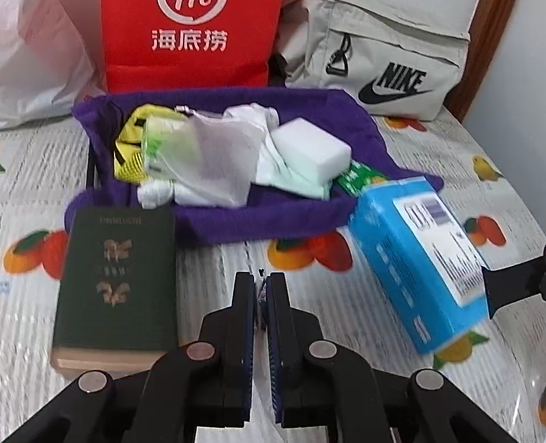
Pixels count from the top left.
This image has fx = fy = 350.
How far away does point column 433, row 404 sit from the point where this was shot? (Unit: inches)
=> 2.4
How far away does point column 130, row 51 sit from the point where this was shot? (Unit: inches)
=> 14.8
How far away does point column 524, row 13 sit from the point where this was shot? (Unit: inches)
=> 18.7
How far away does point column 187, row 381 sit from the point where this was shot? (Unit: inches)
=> 2.8
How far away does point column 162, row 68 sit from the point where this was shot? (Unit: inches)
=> 15.9
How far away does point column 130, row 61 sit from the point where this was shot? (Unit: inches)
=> 15.2
